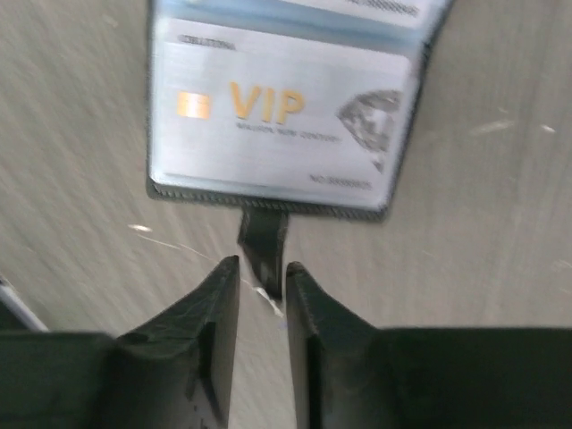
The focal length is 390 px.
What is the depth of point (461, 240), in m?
0.205
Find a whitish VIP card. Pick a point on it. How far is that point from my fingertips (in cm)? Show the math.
Where the fingertips would meet: at (260, 266), depth ≈ 14.9 cm
Whitish VIP card: at (282, 109), depth ≈ 14.6 cm
Forward = object depth − fingertip depth = 14.6 − 14.9 = -0.3 cm
Right of the fingertips ≈ 0.8 cm
Down from the fingertips ≈ -5.9 cm
Distance = √(forward² + right² + down²) = √((-0.3)² + 0.8² + (-5.9)²) = 6.0 cm
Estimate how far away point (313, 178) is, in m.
0.165
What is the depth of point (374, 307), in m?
0.242
